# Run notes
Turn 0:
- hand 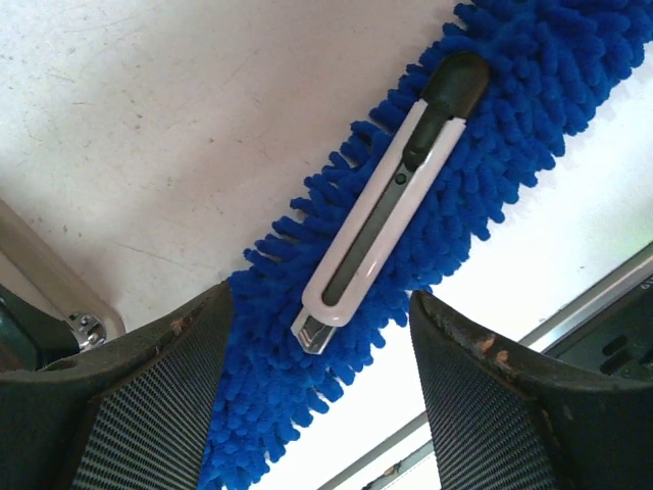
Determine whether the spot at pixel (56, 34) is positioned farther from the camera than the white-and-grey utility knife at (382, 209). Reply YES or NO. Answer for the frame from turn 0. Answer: YES.
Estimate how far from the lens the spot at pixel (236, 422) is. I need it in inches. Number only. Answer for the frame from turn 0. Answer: 8.4
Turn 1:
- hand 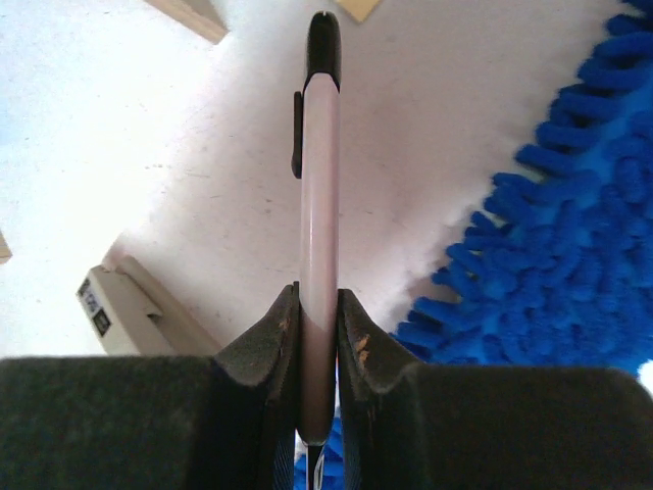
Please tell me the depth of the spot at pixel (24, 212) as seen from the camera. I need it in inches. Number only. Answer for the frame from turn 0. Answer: 9.5
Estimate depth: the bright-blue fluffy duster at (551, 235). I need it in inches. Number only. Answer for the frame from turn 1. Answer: 6.3
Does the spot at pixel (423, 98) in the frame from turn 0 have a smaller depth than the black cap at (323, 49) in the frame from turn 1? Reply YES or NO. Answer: NO.
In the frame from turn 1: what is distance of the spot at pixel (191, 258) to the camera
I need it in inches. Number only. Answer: 10.3
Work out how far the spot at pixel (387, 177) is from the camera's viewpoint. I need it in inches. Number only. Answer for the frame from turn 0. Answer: 7.9
